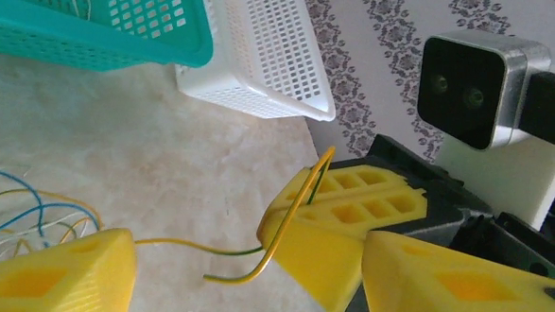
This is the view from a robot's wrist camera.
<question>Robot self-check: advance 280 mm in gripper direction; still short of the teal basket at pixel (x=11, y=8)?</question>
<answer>Nope</answer>
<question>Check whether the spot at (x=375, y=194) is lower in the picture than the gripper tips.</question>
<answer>Nope</answer>
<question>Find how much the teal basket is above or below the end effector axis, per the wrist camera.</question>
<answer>Up by 39 mm</answer>
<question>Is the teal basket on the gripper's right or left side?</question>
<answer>Left</answer>
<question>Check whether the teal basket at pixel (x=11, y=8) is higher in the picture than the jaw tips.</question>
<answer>Yep</answer>
